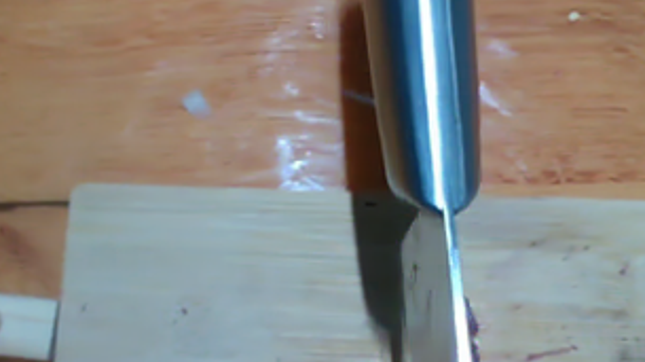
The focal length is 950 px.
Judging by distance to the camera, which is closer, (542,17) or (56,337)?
(56,337)

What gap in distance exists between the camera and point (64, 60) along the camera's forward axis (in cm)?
33.8

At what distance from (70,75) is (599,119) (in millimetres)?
184

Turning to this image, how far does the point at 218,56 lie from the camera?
33.8 cm

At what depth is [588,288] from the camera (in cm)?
30.1

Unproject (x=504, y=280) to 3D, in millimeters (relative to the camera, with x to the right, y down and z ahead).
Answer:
(57, 31, 302)

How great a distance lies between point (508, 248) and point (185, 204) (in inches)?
4.10

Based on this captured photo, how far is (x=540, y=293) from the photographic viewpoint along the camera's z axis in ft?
0.988

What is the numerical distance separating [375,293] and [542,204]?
0.198ft

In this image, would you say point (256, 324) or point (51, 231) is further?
point (51, 231)

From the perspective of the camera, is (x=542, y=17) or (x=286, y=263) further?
(x=542, y=17)

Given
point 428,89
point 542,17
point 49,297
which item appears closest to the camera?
point 428,89

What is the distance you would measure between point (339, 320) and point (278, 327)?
19 millimetres

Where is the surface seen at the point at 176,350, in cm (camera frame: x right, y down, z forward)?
(-4.6, 5.3, 29.6)

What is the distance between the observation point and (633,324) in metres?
0.299

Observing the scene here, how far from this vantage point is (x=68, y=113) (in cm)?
33.4

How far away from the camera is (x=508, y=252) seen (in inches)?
11.97

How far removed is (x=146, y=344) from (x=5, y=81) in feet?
0.366

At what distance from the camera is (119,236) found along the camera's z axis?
305mm

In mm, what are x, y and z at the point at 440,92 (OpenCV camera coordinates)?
(22, -17, 184)

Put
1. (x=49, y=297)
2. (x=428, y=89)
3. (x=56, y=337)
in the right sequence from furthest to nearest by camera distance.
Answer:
(x=49, y=297)
(x=56, y=337)
(x=428, y=89)

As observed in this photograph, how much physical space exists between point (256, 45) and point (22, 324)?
0.125 metres

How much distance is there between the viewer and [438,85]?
18.4cm
